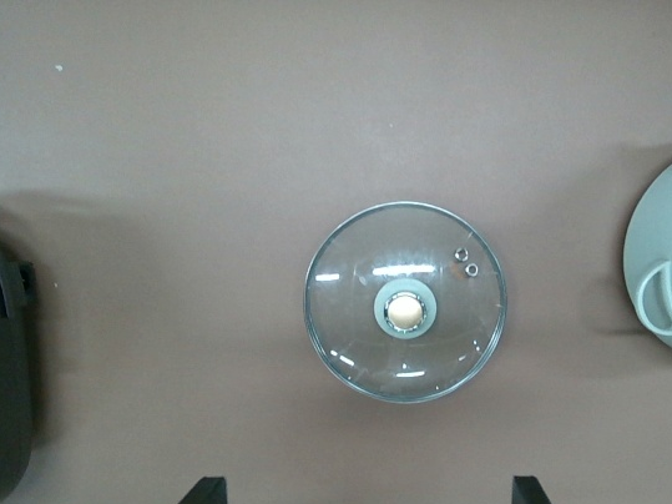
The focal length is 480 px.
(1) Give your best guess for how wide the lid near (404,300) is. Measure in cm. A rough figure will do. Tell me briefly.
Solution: The real-world width of the lid near (404,300) is close to 24 centimetres.
